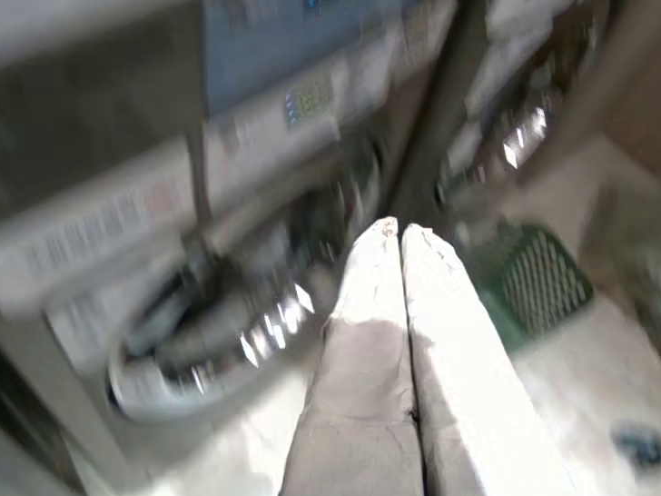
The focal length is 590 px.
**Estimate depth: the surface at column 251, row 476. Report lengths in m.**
1.312

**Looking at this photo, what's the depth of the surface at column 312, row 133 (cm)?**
72.6

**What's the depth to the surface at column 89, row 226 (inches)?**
20.3

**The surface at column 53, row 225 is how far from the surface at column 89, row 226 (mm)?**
38

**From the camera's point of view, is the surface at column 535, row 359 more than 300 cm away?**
no

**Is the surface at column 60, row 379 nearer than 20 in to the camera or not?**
no

